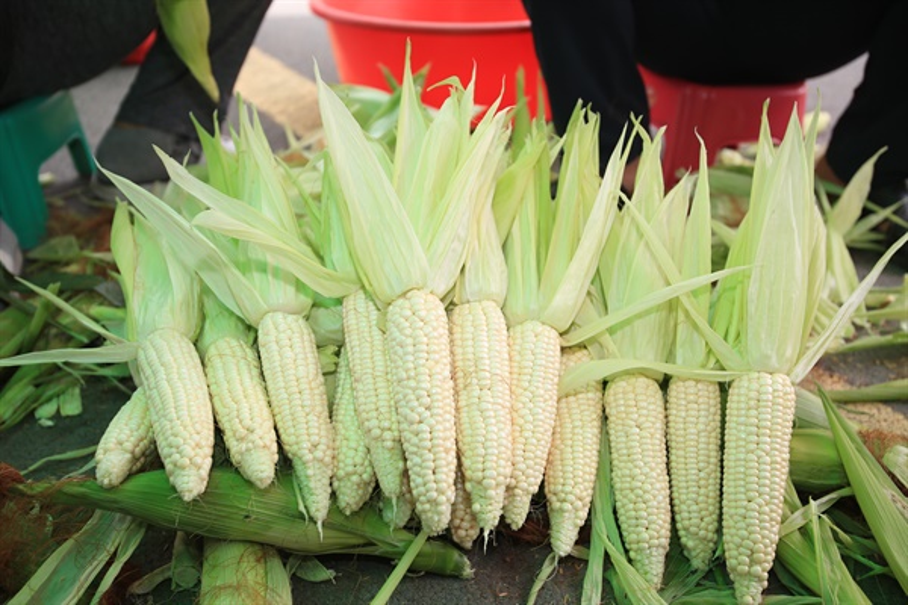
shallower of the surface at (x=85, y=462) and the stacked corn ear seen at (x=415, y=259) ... the stacked corn ear seen at (x=415, y=259)
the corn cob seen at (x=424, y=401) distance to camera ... 72.9 cm
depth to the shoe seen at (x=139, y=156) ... 138.9 cm
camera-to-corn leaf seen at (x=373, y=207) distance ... 79.8 cm
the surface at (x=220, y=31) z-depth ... 138.1 cm
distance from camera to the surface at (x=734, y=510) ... 74.7 cm
